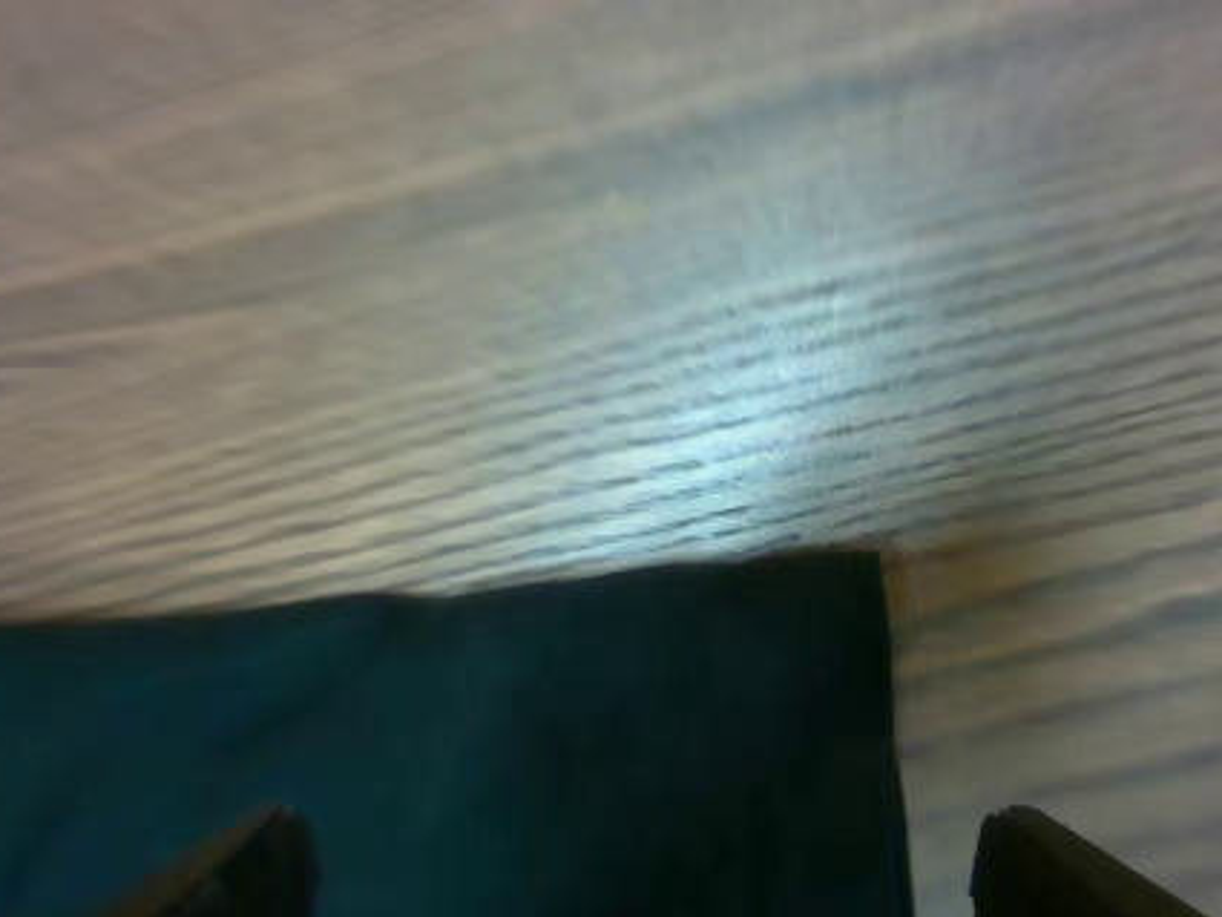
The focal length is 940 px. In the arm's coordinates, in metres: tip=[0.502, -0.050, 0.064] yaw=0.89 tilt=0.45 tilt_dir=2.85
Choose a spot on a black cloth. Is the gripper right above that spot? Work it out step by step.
Black cloth: pixel (582, 766)
Spot straight below the gripper: (713, 710)
Offset right in the picture ≈ -0.023 m
Offset up in the picture ≈ -0.011 m
Picture right, in the arm's axes = (cos(yaw), sin(yaw)) = (cos(0.89), sin(0.89)) = (0.629, 0.777)
Picture up, in the arm's axes = (-sin(yaw), cos(yaw)) = (-0.777, 0.629)
Move = offset right · picture right + offset up · picture up = -0.023 · (0.629, 0.777) + (-0.011) · (-0.777, 0.629) = (-0.006, -0.025) m
New position = tip + move = (0.502, -0.050) + (-0.006, -0.025) = (0.496, -0.075) m
Length of the move = √((-0.006)² + (-0.025)²) = 0.026 m
Lined up (within 0.02 m)? 0.026 ≥ 0.02, so no
